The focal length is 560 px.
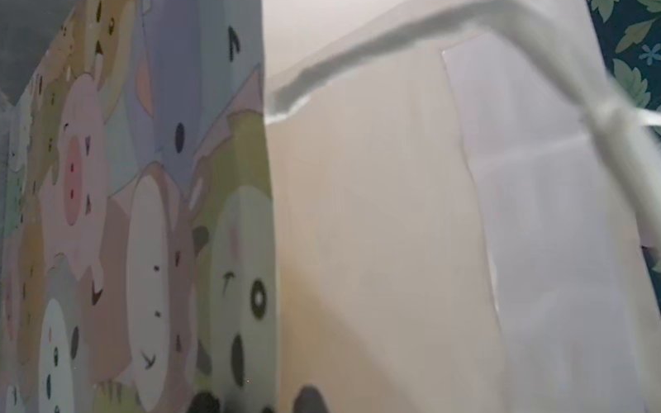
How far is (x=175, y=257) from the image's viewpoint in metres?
0.107

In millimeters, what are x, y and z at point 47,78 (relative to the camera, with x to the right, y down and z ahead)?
(-118, -50, 212)

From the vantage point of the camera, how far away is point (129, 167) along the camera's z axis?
0.127 metres

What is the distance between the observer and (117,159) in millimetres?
134

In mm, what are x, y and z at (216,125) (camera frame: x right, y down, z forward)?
(-20, -13, 92)

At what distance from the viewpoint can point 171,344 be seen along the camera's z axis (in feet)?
0.359

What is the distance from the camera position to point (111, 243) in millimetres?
140

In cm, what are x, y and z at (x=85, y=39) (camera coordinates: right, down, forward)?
(-7.7, -4.9, 16.0)

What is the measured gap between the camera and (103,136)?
5.65 inches

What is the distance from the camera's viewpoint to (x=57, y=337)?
0.184 m

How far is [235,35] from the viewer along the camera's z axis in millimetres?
87

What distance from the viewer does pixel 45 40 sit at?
31.6cm

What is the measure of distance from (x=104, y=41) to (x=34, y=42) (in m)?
0.215
